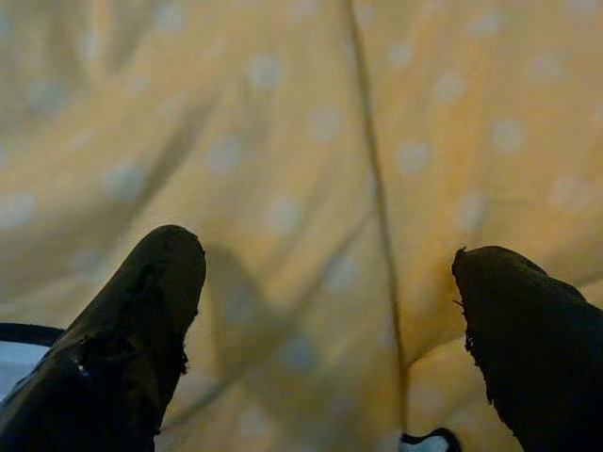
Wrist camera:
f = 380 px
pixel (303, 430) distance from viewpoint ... 0.116 meters.
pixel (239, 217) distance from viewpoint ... 0.112 meters.
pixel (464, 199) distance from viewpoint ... 0.113 meters.
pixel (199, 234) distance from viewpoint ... 0.114 meters.
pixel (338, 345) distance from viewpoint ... 0.111 meters.
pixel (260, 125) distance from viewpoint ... 0.116 meters.
